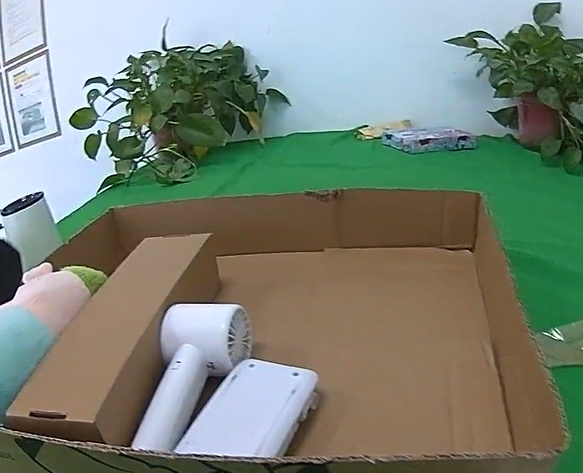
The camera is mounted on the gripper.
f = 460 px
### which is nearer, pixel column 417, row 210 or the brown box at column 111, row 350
the brown box at column 111, row 350

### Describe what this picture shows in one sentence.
An open cardboard box on a green-covered table holds a long brown box, a white device that looks like a hair dryer or handheld fan, and a flat white object, with a plush toy to the left and two potted plants behind.

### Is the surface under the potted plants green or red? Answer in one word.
Green

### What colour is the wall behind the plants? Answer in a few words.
White or very pale blue

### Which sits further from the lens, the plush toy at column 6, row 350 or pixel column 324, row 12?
pixel column 324, row 12

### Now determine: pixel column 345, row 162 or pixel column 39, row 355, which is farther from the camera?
pixel column 345, row 162

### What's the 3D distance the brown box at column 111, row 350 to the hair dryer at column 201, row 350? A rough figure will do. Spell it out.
seven centimetres

